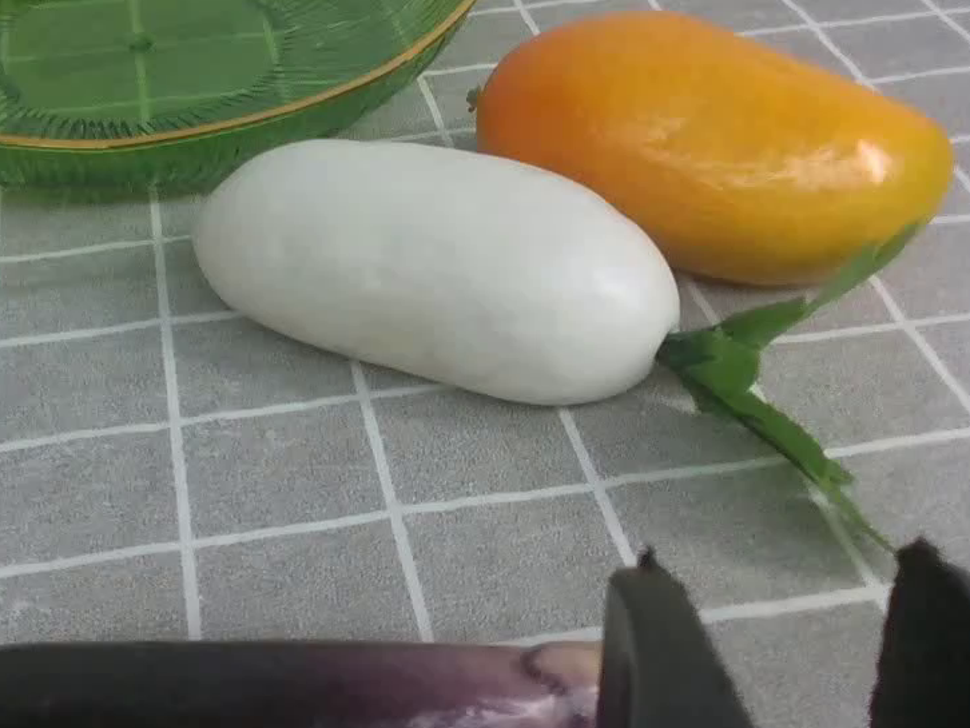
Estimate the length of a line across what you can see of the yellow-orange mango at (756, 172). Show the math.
Actual size ≈ 11.2 cm
Edge pixels: (498, 66), (903, 232)
Size in the image = √((903 − 498)² + (232 − 66)²) = 438 px
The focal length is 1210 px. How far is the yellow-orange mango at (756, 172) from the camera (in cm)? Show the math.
Depth = focal length × actual size / size in the image = 1210 × 11.2 / 438 = 30.9 cm
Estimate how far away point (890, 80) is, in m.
0.400
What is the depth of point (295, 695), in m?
0.191
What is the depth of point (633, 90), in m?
0.310
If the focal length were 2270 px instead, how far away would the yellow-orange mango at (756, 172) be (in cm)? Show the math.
Depth = focal length × actual size / size in the image = 2270 × 11.2 / 438 = 58.0 cm
